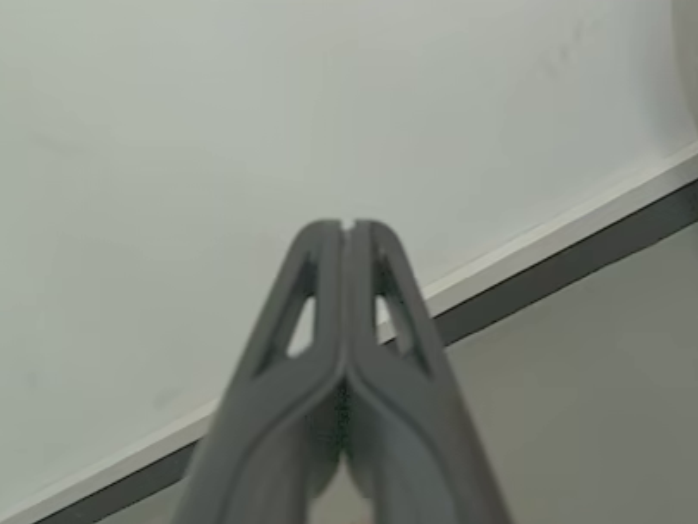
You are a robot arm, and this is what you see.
Query: Estimate the distance between the camera and the spot at x=331, y=0.
(A) 84.3cm
(B) 59.3cm
Result: (B)
Query: What's the camera's distance to the spot at x=205, y=224?
(A) 651.4cm
(B) 312.1cm
(C) 71.6cm
(D) 149.5cm
Result: (C)
Query: Is the spot at x=119, y=324 further back in the scene than the spot at x=579, y=133?
(A) Yes
(B) No
Result: (A)
Query: Need depth of the spot at x=257, y=97 from the camera.
(A) 242.8cm
(B) 64.1cm
(C) 124.7cm
Result: (B)
Query: Depth of the spot at x=502, y=283 from the viewer?
(A) 42.0cm
(B) 76.1cm
Result: (B)
